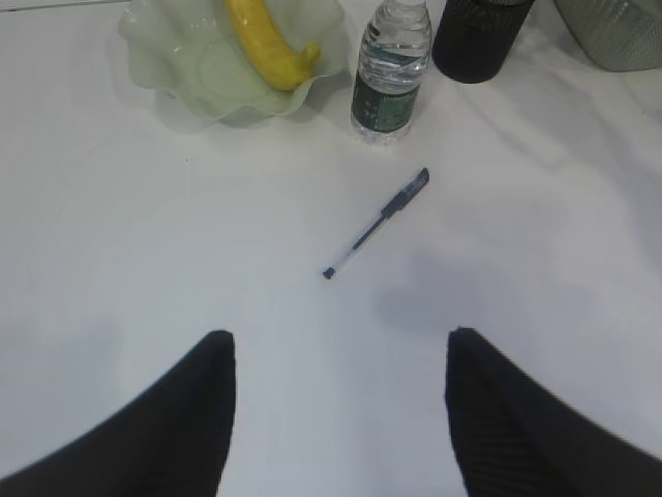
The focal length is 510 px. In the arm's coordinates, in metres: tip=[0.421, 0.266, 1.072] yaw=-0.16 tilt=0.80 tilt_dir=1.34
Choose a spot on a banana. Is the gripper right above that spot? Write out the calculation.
Banana: pixel (286, 67)
Going straight down, the gripper lands at: (305, 437)
Gap right in the image ≈ -0.032 m
Gap up in the image ≈ 0.325 m
Image right, in the arm's axes = (cos(yaw), sin(yaw)) = (cos(-0.16), sin(-0.16)) = (0.987, -0.159)
Image up, in the arm's axes = (-sin(yaw), cos(yaw)) = (0.159, 0.987)
Move = gap right × image right + gap up × image up = -0.032 × (0.987, -0.159) + 0.325 × (0.159, 0.987) = (0.020, 0.326) m
Goal = tip + move = (0.421, 0.266) + (0.020, 0.326) = (0.441, 0.592) m
Distance to move = √(0.020² + 0.326²) = 0.327 m
Lined up (within 0.02 m)? 0.327 ≥ 0.02, so no
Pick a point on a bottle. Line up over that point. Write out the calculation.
Bottle: pixel (394, 56)
Going straight down, the gripper lands at: (305, 437)
Gap right in the image ≈ 0.059 m
Gap up in the image ≈ 0.282 m
Image right, in the arm's axes = (cos(yaw), sin(yaw)) = (cos(-0.16), sin(-0.16)) = (0.987, -0.159)
Image up, in the arm's axes = (-sin(yaw), cos(yaw)) = (0.159, 0.987)
Move = gap right × image right + gap up × image up = 0.059 × (0.987, -0.159) + 0.282 × (0.159, 0.987) = (0.103, 0.269) m
Goal = tip + move = (0.421, 0.266) + (0.103, 0.269) = (0.524, 0.535) m
Distance to move = √(0.103² + 0.269²) = 0.288 m
Lined up before the move (within 0.02 m)? 0.288 ≥ 0.02, so no
